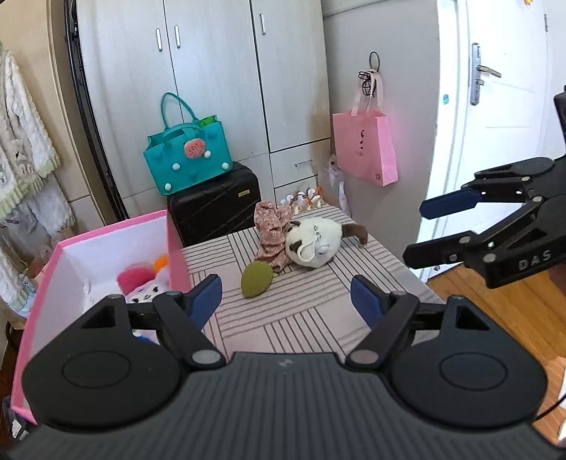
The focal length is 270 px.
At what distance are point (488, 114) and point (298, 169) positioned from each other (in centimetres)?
92.9

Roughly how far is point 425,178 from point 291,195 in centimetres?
73.4

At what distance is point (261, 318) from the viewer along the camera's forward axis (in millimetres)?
338

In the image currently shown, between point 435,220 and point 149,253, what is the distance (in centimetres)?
95.0

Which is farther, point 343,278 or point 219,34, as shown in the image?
point 219,34

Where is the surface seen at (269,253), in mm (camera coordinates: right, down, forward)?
(-19, 34, 390)

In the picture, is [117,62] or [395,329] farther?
[117,62]

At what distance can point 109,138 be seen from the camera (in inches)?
33.72

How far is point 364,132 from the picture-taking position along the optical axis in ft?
3.10

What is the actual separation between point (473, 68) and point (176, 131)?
105.8cm

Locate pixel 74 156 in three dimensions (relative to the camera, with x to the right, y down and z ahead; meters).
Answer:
(-0.923, -0.308, 0.893)

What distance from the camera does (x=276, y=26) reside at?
90.1cm

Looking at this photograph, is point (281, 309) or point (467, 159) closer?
point (281, 309)

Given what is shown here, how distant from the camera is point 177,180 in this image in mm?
909

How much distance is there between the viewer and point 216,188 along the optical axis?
0.95 meters

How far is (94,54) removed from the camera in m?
0.66

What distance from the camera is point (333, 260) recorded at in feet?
1.36

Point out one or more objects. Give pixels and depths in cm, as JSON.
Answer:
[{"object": "floral pink cloth", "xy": [271, 229], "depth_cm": 37.4}, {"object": "pink paper bag", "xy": [365, 149], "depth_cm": 96.9}, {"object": "white plush", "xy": [313, 243], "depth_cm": 36.7}, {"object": "teal handbag", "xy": [188, 164], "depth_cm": 89.5}, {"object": "open pink box", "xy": [102, 232], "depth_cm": 34.2}, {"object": "striped table", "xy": [300, 319], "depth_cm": 33.2}]
